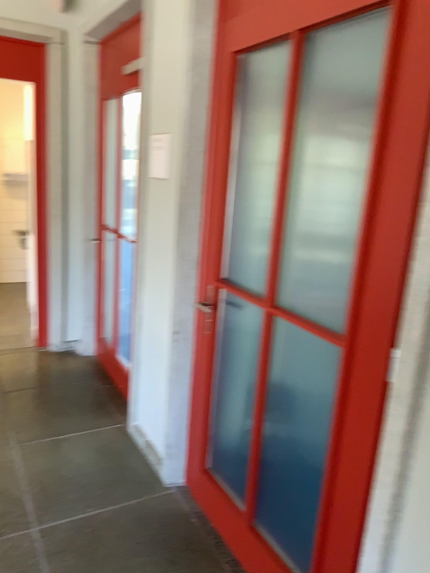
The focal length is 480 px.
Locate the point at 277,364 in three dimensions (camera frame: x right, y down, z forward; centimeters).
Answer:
(23, 31, 172)

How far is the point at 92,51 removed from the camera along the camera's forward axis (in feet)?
11.4

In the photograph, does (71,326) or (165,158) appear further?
(71,326)

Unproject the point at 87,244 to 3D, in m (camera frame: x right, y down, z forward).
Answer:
(-1.03, -0.29, 3.87)

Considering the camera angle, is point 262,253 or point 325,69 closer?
point 262,253

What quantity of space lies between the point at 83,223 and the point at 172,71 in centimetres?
191

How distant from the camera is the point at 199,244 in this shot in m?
2.08

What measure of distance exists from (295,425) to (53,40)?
326 cm

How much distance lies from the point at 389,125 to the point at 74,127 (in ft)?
9.90

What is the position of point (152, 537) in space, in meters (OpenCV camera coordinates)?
(-0.26, 1.09, 2.02)

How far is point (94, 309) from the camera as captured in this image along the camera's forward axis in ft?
12.2

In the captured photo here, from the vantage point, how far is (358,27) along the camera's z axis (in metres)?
1.53

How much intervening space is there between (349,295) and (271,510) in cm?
94

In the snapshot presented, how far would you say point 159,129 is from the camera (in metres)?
2.38

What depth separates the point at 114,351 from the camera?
3.56m

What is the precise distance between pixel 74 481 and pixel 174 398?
647 mm

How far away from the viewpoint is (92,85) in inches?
139

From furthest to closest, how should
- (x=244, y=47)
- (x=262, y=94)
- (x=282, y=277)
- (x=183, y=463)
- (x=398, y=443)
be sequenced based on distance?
1. (x=183, y=463)
2. (x=262, y=94)
3. (x=244, y=47)
4. (x=282, y=277)
5. (x=398, y=443)

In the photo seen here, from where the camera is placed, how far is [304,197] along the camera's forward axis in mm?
1545

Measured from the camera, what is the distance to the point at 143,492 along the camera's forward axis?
7.54 feet

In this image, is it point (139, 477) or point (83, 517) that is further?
point (139, 477)

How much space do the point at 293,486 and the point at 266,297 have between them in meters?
0.66

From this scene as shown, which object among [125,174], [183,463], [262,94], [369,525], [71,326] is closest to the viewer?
[369,525]
